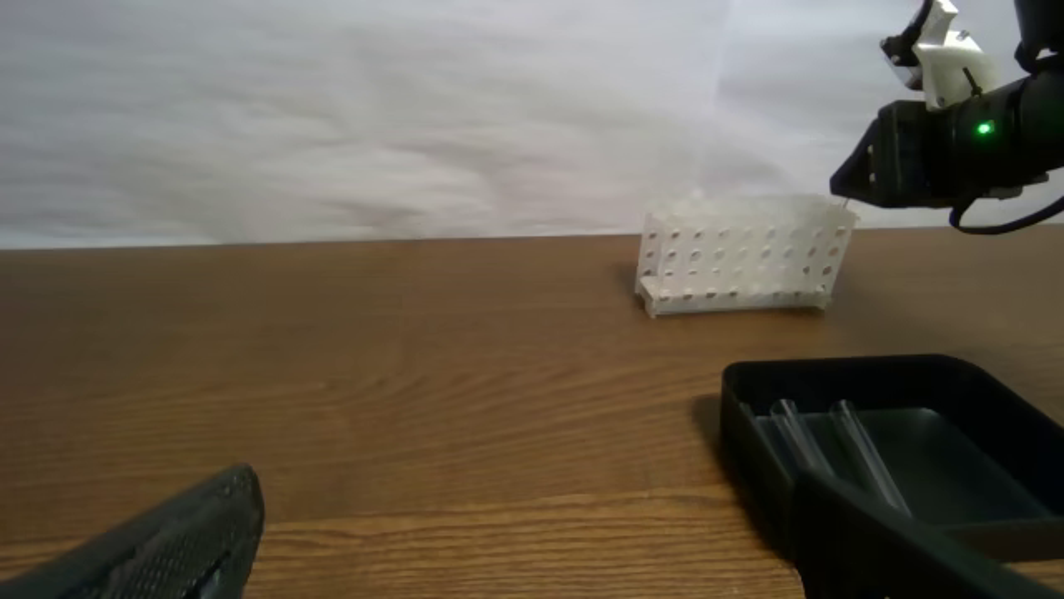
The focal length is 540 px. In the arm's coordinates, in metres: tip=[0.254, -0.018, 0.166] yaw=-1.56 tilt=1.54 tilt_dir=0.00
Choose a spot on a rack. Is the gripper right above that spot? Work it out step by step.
Rack: pixel (740, 257)
Where the gripper would land: below the picture
Error right in the picture ≈ 0.176 m
Error up in the picture ≈ 0.381 m
Picture right, in the arm's axes = (cos(yaw), sin(yaw)) = (cos(-1.56), sin(-1.56)) = (0.011, -1.000)
Picture up, in the arm's axes = (-sin(yaw), cos(yaw)) = (1.000, 0.011)
Move = error right × picture right + error up × picture up = 0.176 × (0.011, -1.000) + 0.381 × (1.000, 0.011) = (0.383, -0.172) m
New position = tip + move = (0.254, -0.018) + (0.383, -0.172) = (0.637, -0.190) m
Distance to move = √(0.383² + (-0.172)²) = 0.420 m
Lined up (within 0.02 m)? 0.420 ≥ 0.02, so no
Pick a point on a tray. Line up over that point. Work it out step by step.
Tray: pixel (865, 370)
Where the gripper would land: below the picture
Error right in the picture ≈ 0.226 m
Error up in the picture ≈ 0.245 m
Picture right, in the arm's axes = (cos(yaw), sin(yaw)) = (cos(-1.56), sin(-1.56)) = (0.011, -1.000)
Picture up, in the arm's axes = (-sin(yaw), cos(yaw)) = (1.000, 0.011)
Move = error right × picture right + error up × picture up = 0.226 × (0.011, -1.000) + 0.245 × (1.000, 0.011) = (0.247, -0.223) m
New position = tip + move = (0.254, -0.018) + (0.247, -0.223) = (0.501, -0.241) m
Distance to move = √(0.247² + (-0.223)²) = 0.333 m
Lined up before moving (within 0.02 m)? 0.333 ≥ 0.02, so no
